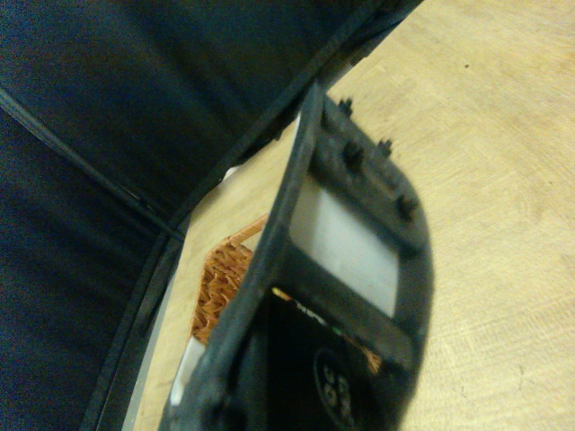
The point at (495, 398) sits 16.8cm from the camera.
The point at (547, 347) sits 16.3cm from the camera.
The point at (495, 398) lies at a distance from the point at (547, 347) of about 4.5cm.
